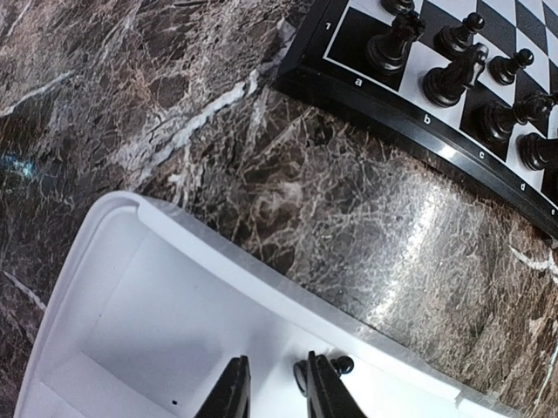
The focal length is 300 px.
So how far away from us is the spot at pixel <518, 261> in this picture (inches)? About 4.9 in
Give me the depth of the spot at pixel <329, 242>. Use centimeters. About 11.9 cm
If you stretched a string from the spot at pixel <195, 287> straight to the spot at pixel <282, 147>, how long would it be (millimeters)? About 66 mm
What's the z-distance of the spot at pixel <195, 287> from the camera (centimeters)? About 11.2 cm
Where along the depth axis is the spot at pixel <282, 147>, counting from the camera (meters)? About 0.119 m
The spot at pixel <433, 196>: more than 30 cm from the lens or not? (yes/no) No
